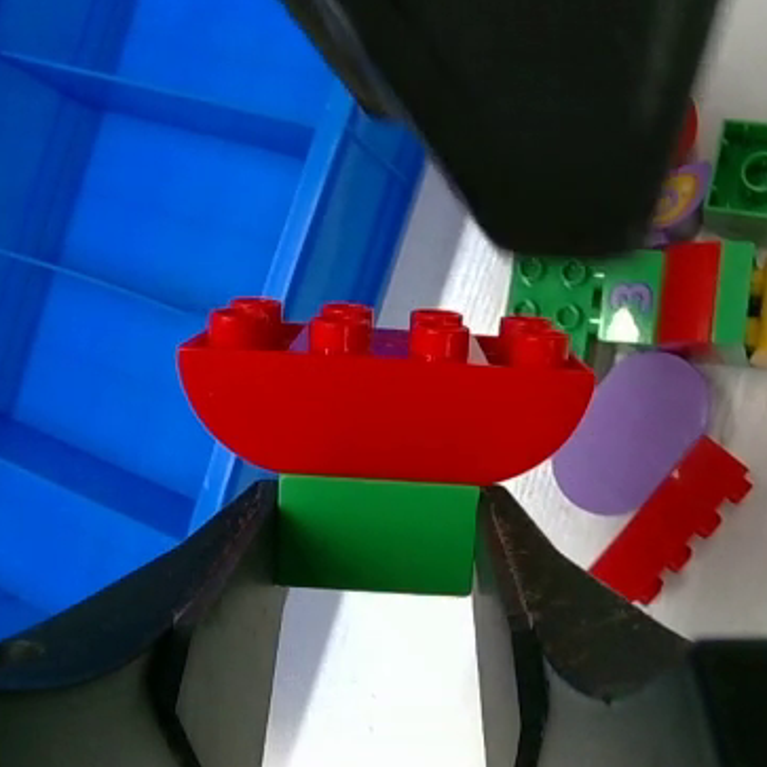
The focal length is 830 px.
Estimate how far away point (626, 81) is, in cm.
5.5
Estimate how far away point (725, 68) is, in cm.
31.7
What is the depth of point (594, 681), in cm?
6.2
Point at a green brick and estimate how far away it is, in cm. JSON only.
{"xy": [351, 533], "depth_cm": 13.2}
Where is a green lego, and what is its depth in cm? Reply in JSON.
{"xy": [765, 159], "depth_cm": 27.3}
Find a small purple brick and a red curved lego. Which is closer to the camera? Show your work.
Small purple brick: at (647, 413), depth ≈ 29.0 cm
Red curved lego: at (328, 396), depth ≈ 12.7 cm
Depths: 12.7 < 29.0
Closer to the camera: red curved lego
